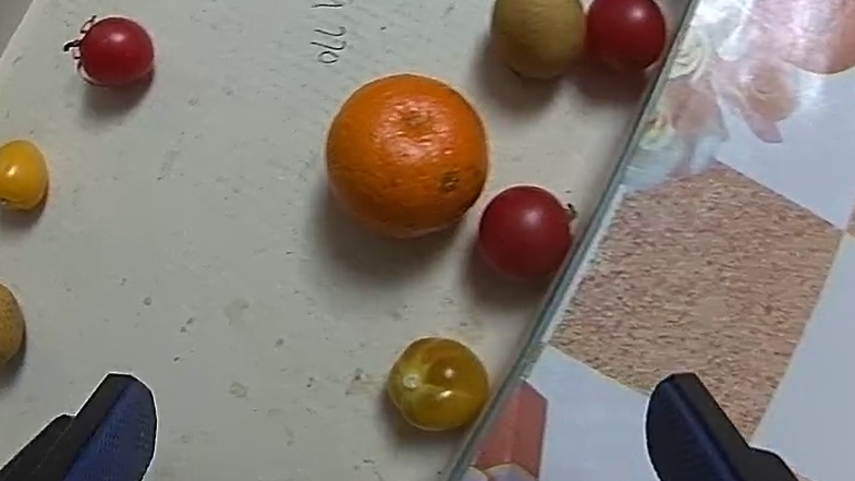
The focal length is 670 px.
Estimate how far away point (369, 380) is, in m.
0.174
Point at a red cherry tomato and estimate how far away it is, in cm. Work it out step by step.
Pixel: (521, 237)
Endpoints: (524, 185), (524, 278)
Apparent size = 278 − 185 = 93 px
Real size ≈ 2.2 cm
Depth = focal length × real size / apparent size = 670 × 2.2 / 93 = 15.8 cm
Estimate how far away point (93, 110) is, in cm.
20.0
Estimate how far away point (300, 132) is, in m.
0.186
